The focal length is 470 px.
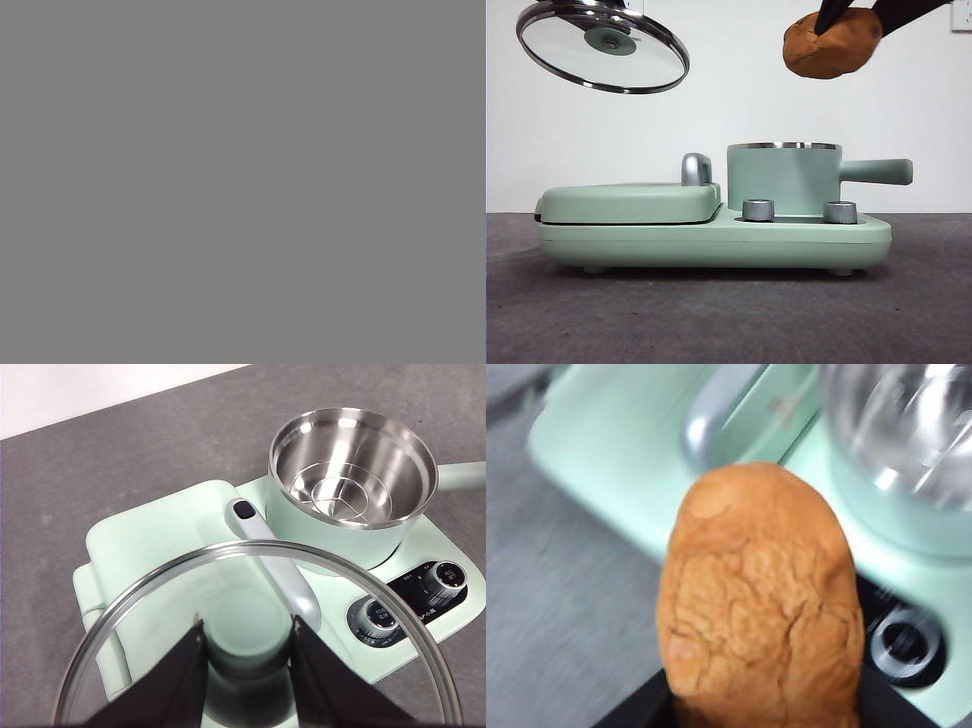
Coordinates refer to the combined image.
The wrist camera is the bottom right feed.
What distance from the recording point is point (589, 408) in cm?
34.8

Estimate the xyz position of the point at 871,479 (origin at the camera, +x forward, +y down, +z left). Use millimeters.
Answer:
(220, -32, -68)

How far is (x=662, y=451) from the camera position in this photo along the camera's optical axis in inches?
12.47

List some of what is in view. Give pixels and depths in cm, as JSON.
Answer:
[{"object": "potato", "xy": [759, 626], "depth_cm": 9.8}]

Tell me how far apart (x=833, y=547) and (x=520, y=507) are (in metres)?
0.406

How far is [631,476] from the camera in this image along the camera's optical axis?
0.318 meters

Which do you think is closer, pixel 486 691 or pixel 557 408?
pixel 557 408

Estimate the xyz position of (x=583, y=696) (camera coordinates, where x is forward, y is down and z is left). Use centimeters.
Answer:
(36.9, 11.7, 11.2)

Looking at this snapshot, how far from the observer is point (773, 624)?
9.8 cm

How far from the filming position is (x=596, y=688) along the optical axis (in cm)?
36.8

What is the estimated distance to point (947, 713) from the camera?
0.249 meters

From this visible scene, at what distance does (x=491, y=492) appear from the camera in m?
0.465

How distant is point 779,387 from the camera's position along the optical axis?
1.001ft

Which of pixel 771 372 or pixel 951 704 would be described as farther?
pixel 771 372

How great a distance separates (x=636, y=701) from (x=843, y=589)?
51mm

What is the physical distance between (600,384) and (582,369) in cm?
2.4

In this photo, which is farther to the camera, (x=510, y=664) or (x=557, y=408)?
(x=510, y=664)

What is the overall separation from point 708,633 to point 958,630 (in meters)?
0.213
